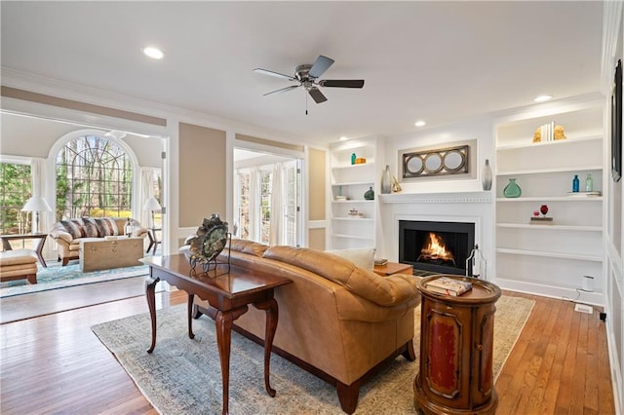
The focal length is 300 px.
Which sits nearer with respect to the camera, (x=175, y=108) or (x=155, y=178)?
(x=175, y=108)

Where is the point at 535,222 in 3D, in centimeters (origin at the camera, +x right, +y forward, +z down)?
(302, 405, 20)

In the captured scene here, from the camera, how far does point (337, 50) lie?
2.60 metres

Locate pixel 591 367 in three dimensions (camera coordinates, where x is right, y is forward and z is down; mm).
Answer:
(2119, 2279, 1217)

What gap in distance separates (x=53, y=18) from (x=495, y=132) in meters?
5.06

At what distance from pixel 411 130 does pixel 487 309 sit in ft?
14.0

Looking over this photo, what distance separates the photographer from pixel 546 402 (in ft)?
6.17

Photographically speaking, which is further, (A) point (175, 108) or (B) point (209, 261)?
(A) point (175, 108)

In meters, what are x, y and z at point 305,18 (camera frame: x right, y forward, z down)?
(-0.05, 2.16, -1.36)

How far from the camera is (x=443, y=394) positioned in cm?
163

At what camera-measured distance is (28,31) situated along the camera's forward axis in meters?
2.34

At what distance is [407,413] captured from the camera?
176cm

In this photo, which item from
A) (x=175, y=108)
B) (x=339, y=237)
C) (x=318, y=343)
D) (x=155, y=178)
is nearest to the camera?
(x=318, y=343)

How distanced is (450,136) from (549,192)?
160 cm

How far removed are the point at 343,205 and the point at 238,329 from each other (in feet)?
14.2

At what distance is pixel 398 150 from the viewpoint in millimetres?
5668

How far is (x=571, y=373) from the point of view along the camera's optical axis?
221 cm

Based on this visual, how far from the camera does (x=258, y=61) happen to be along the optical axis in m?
2.81

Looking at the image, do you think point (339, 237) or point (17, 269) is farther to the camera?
point (339, 237)

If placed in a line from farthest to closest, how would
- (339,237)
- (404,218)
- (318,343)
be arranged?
(339,237) → (404,218) → (318,343)

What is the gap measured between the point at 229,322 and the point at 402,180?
4.66m

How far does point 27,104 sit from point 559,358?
18.0ft

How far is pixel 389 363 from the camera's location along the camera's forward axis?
2.23m
